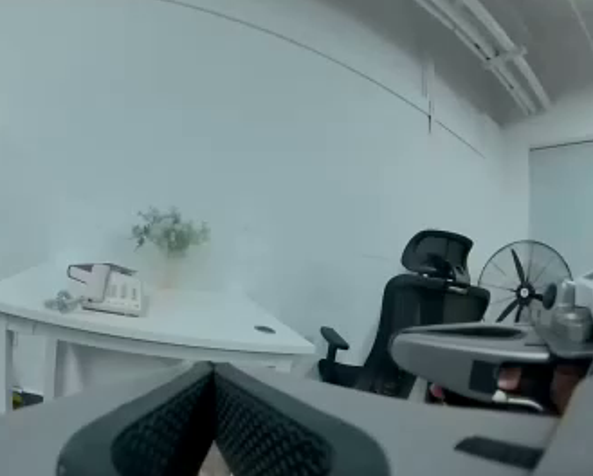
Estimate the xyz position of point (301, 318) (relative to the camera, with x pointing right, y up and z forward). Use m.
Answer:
(0.038, -0.423, 1.447)

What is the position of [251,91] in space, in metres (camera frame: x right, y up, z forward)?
(-0.193, 0.740, 1.255)

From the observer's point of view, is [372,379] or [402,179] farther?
[402,179]

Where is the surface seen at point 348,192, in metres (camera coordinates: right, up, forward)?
(0.296, 0.253, 1.561)

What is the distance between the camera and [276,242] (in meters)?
1.350

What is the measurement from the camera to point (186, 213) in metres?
1.122

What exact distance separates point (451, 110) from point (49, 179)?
2.766 metres

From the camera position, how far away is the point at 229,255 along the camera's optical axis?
1.234 metres

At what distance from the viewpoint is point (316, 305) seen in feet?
4.877

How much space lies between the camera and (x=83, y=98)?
2.815 ft

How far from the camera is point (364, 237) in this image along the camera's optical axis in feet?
5.352

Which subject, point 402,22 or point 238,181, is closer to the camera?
point 238,181

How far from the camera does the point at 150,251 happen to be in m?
1.049

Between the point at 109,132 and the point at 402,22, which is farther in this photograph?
the point at 402,22

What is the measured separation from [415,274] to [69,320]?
1161 mm

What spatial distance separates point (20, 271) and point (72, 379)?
21.95 inches

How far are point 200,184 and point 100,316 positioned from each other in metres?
0.768

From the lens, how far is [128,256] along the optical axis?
3.288 ft

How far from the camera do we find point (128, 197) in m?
0.991

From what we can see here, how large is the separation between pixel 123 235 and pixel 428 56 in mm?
2554

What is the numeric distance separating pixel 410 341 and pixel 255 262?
1151mm
